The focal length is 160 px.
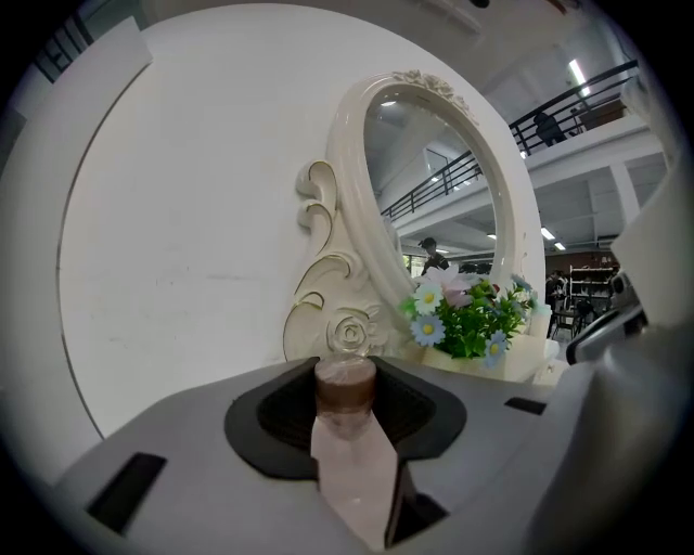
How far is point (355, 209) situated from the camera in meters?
0.199

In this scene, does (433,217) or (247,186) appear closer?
(247,186)

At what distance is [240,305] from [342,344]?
13.7 centimetres

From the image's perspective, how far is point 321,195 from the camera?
7.62 inches

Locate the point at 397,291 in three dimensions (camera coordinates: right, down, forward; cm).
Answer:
(6.9, 1.8, 21.0)

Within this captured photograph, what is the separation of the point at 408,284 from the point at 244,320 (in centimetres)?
21.9

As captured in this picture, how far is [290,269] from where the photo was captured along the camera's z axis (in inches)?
7.73

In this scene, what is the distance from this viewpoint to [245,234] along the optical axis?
18.8cm

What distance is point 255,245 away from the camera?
0.627ft

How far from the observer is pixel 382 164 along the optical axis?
0.855 feet

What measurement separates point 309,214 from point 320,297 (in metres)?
0.104

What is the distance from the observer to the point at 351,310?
0.661 feet

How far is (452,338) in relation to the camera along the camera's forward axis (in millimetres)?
160

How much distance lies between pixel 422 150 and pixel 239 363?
20.64 inches

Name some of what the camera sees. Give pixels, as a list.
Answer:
- small pale pink bottle (349, 435)

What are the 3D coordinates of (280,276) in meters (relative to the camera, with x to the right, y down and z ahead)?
(-0.081, 0.000, 0.195)

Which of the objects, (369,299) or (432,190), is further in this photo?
(432,190)
